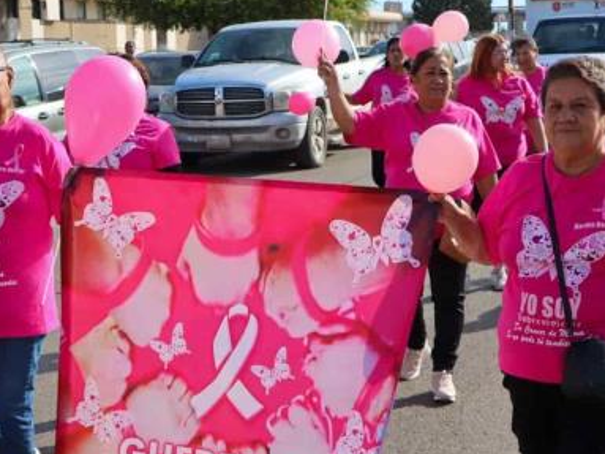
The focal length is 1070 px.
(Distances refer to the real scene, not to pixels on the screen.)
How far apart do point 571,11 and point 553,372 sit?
21175mm

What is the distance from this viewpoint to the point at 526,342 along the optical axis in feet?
10.7

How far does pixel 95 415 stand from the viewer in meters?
3.42

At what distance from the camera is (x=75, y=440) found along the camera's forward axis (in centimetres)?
344

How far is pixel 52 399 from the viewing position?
18.8 feet

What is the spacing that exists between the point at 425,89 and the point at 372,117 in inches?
13.4

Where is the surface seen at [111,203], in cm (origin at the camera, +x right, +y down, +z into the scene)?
(-61, -8, 340)

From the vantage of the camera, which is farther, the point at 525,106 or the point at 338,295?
the point at 525,106

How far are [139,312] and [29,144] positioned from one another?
2.76 feet

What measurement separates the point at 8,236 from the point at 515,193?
1758 mm

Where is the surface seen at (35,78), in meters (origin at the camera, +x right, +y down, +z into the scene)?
(-3.27, -1.82, 13.07)

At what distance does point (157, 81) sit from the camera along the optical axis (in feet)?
62.1

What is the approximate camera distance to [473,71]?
7050 millimetres

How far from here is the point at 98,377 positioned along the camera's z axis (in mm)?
3421

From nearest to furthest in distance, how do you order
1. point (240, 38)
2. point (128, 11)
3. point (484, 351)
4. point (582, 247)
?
point (582, 247), point (484, 351), point (240, 38), point (128, 11)

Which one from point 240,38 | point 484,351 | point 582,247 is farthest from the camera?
point 240,38

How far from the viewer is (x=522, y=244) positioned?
10.7 feet

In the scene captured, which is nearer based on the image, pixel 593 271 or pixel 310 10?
pixel 593 271

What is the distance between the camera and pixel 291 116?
14.5m

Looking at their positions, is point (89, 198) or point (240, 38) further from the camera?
point (240, 38)

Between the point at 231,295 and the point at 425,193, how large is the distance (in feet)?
2.20

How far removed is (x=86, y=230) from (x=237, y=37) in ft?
43.2

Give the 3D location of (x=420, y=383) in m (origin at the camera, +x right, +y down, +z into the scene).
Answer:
(0.66, 0.87, 5.93)
